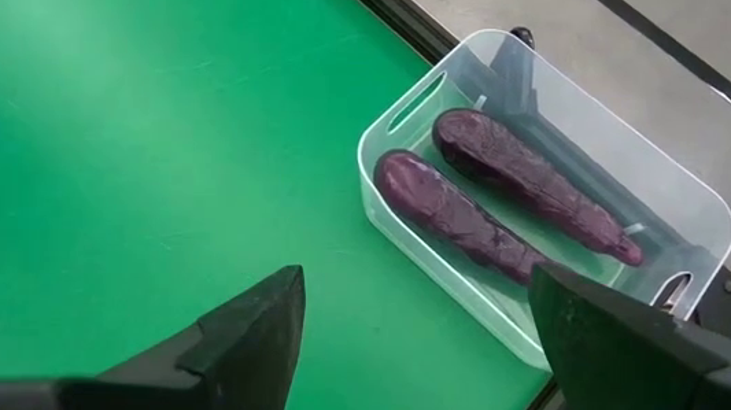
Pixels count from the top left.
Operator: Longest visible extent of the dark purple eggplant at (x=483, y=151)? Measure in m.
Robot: 0.153 m
